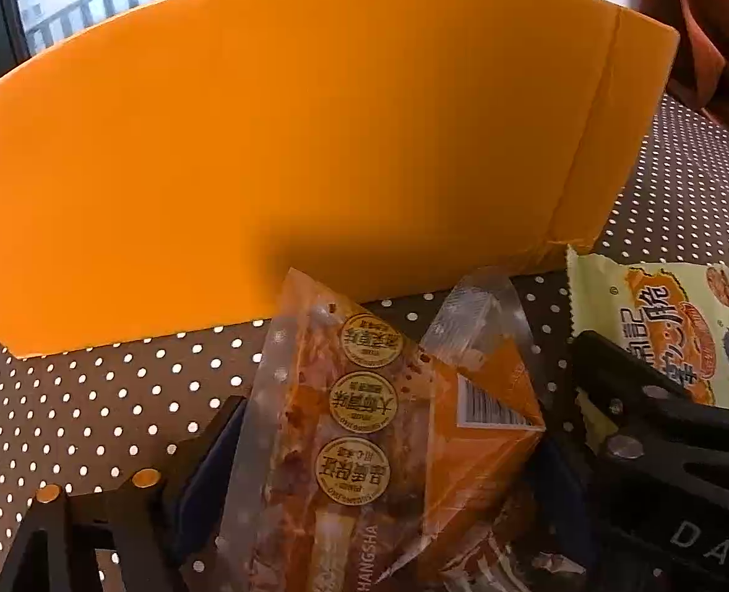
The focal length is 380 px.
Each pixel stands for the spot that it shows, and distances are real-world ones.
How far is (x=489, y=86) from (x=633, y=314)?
9.3cm

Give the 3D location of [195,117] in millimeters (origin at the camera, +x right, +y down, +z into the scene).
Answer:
(-36, -37, 68)

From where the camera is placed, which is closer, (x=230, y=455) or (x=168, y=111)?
(x=168, y=111)

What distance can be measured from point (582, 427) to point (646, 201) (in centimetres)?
15.6

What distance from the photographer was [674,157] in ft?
0.703

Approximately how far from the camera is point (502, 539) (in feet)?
0.251

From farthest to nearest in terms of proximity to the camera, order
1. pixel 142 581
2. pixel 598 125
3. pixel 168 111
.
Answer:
pixel 598 125 > pixel 168 111 > pixel 142 581

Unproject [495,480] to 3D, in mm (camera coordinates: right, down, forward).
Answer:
(31, 44, 79)

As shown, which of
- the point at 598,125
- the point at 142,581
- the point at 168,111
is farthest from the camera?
the point at 598,125

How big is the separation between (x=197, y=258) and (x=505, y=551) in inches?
4.45

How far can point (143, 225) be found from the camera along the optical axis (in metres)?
0.086

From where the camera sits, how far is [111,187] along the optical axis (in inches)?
2.95

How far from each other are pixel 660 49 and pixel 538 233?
0.076m

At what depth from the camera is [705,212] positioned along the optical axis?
0.172 m

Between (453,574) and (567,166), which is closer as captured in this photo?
(453,574)

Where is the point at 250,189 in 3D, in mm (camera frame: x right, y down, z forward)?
(-27, -25, 86)

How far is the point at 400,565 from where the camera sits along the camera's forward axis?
0.229 ft

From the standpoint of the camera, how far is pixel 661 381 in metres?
0.073

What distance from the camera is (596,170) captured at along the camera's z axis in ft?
0.324

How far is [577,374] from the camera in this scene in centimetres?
10.2

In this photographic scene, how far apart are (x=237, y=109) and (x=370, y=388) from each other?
0.229ft

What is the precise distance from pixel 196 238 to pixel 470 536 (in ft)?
0.335

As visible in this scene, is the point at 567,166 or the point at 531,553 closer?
the point at 531,553
